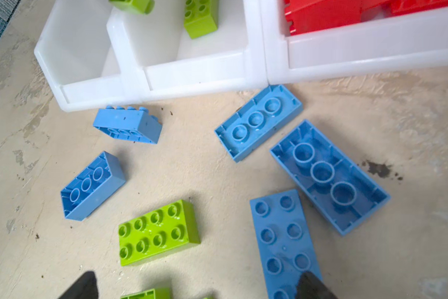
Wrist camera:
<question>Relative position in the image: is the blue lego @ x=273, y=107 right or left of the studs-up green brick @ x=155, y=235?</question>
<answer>Right.</answer>
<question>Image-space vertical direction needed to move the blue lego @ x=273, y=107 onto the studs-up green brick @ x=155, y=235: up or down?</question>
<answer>Down.</answer>
